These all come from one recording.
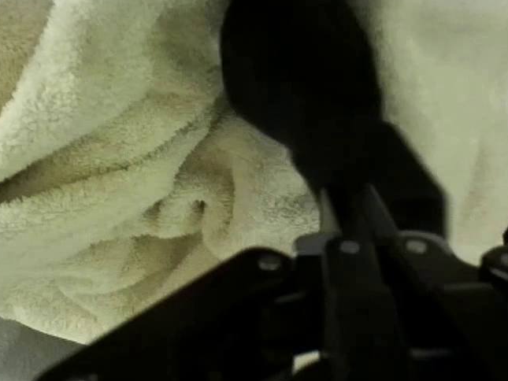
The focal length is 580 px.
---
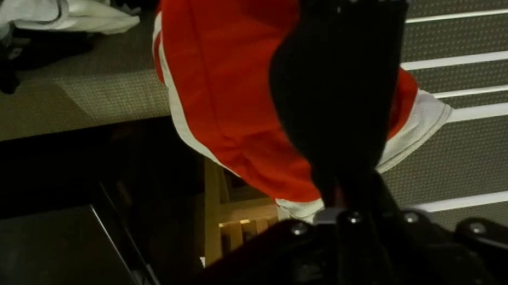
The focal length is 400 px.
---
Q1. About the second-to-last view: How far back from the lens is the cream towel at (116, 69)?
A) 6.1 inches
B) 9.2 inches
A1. B

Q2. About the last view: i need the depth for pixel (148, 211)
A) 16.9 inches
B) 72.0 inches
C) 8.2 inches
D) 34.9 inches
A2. D

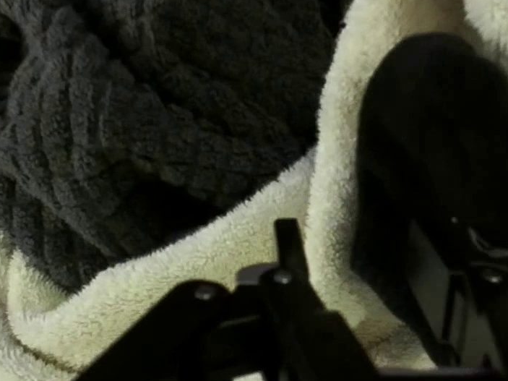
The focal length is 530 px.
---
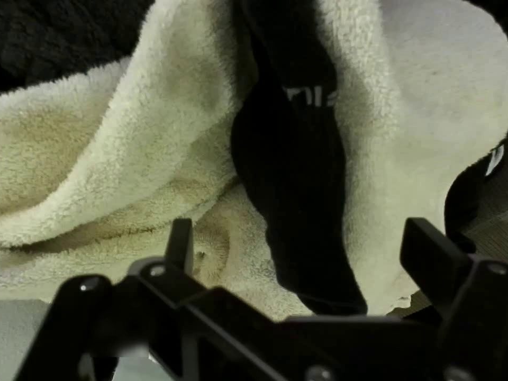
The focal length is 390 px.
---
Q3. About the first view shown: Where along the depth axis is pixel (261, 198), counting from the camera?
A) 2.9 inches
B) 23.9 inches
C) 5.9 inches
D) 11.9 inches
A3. D

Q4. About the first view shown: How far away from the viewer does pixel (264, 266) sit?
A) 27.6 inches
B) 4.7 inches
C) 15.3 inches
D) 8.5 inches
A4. B

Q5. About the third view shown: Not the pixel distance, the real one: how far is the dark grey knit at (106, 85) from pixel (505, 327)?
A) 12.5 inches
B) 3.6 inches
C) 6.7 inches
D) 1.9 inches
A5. C

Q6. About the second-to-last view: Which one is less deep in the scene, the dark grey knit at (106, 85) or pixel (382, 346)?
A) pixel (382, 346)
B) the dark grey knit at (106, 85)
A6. B

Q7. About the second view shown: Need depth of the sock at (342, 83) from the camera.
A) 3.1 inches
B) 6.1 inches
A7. B

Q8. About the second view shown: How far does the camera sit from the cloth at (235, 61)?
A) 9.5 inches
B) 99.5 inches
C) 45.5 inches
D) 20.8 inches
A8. A

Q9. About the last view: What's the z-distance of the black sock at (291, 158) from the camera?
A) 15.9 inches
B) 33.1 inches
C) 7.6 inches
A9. C

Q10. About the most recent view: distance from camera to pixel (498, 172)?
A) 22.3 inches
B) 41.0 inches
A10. A

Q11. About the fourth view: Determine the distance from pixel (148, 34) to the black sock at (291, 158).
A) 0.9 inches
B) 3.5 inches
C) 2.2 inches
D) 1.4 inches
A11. B

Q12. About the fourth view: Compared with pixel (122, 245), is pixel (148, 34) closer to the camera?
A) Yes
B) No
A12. A

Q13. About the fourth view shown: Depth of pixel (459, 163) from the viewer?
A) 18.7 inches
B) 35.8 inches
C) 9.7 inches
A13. C

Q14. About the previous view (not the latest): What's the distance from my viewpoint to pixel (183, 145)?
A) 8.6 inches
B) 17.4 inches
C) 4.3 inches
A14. A

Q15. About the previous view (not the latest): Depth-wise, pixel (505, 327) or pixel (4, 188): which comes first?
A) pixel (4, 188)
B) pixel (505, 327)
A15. B

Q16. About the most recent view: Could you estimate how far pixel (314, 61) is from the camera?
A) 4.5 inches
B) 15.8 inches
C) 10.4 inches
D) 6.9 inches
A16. D

